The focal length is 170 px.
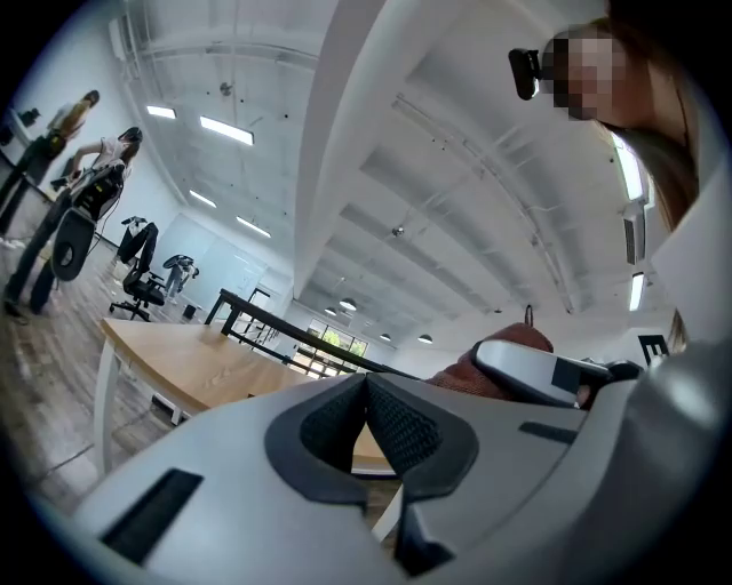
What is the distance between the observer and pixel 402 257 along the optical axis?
166.83 inches

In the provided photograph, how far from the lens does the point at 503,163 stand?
150.9cm

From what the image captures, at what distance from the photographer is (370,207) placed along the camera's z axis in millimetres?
3313

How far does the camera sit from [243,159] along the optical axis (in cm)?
296.6

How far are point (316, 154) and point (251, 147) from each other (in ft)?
10.484

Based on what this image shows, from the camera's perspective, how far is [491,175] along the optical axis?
173.0 cm

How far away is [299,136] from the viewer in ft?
7.442

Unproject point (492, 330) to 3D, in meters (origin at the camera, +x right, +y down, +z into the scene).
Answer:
(4.041, 1.239, 4.685)

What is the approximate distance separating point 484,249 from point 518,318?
301.5 centimetres

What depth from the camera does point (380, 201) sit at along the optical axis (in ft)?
10.087

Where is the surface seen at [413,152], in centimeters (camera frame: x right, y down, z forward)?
(67.7, -191.3, 196.2)

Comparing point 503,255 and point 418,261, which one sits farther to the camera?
point 418,261

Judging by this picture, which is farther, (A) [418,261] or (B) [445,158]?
(A) [418,261]

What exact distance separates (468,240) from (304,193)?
2.912 m

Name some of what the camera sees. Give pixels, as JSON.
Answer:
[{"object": "cloth", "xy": [467, 377]}]

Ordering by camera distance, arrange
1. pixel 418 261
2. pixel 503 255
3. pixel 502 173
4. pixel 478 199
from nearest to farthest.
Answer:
pixel 502 173 → pixel 478 199 → pixel 503 255 → pixel 418 261

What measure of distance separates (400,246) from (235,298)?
11.758 ft

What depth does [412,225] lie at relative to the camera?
326.3 cm
